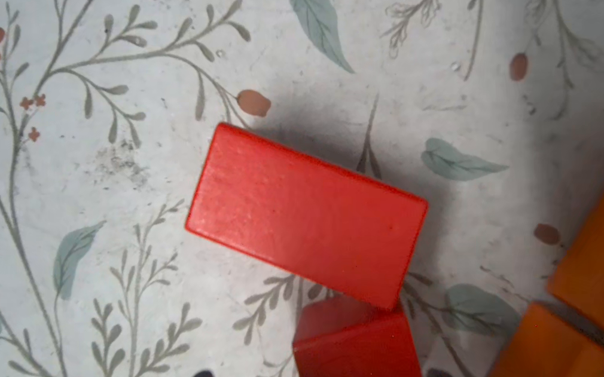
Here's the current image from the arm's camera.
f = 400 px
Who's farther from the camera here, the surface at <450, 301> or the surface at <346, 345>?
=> surface at <450, 301>
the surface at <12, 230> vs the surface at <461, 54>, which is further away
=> surface at <12, 230>
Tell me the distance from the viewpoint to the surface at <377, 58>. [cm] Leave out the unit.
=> 12.5
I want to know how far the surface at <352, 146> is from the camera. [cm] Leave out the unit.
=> 12.7
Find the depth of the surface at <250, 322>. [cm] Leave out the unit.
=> 13.4
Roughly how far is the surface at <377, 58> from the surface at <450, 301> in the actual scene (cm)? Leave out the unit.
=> 7.5
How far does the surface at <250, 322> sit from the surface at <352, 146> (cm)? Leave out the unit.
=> 6.3
